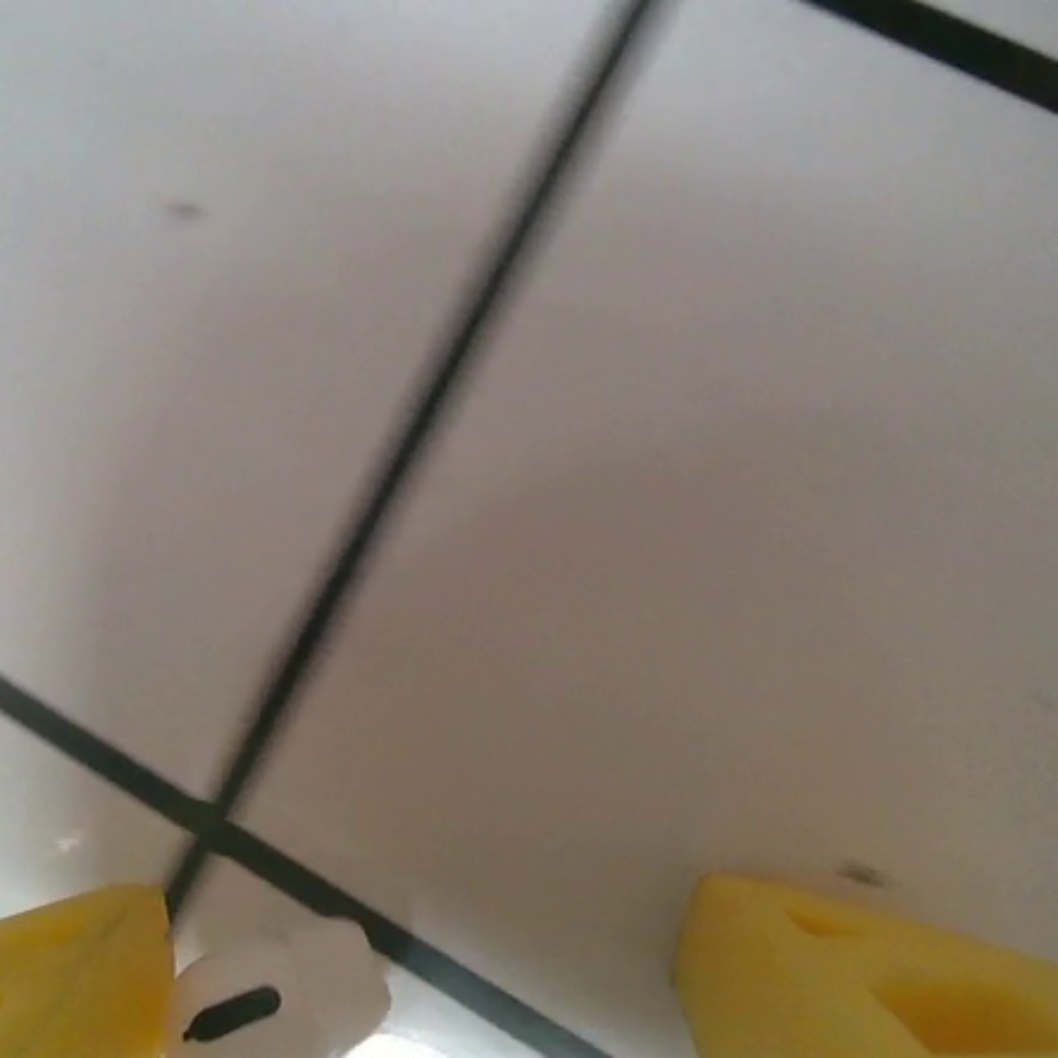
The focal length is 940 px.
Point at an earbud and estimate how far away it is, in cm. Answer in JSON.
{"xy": [265, 1011], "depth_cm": 9.2}
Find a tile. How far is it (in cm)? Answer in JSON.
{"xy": [775, 570], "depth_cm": 8.8}
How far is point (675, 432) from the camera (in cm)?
8.9
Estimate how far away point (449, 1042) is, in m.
0.10
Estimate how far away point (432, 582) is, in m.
0.09
